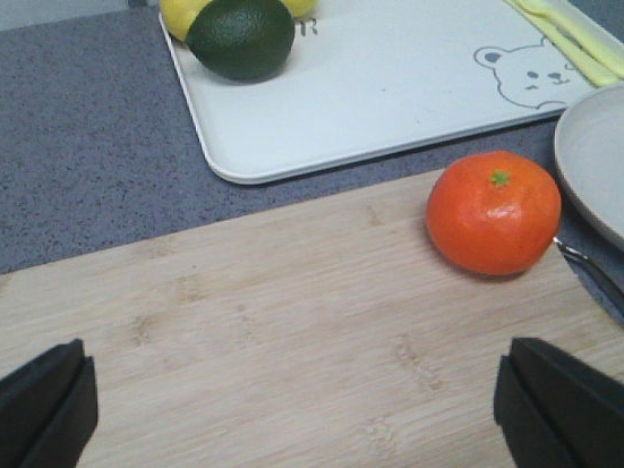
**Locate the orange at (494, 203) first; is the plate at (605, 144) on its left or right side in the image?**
right

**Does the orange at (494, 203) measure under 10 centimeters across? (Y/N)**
Y

